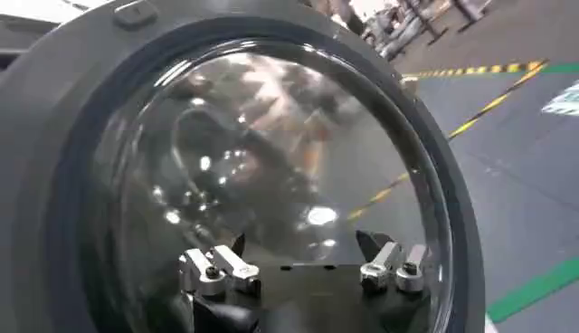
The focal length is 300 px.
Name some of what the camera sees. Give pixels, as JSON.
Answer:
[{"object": "bowl", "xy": [272, 171]}]

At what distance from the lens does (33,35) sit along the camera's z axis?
1.473 ft

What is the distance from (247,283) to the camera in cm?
14.2
